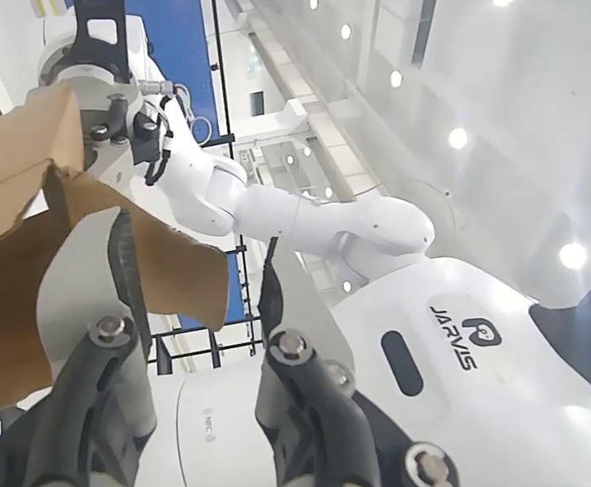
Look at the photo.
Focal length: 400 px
Input: The surface at (484,66) from the surface at (538,36), distance?
Output: about 1.9 ft
Input: between the surface at (25,60) and the surface at (534,20) which is further from camera
Output: the surface at (534,20)
Input: Which is closer: the surface at (589,361), the surface at (538,36)?
Output: the surface at (589,361)
Input: Which one is closer to the lens, the surface at (484,66) or the surface at (74,415), in this image?
Output: the surface at (74,415)
Input: the camera and the surface at (135,41) more than 2 ft apart? True or false?
Output: false
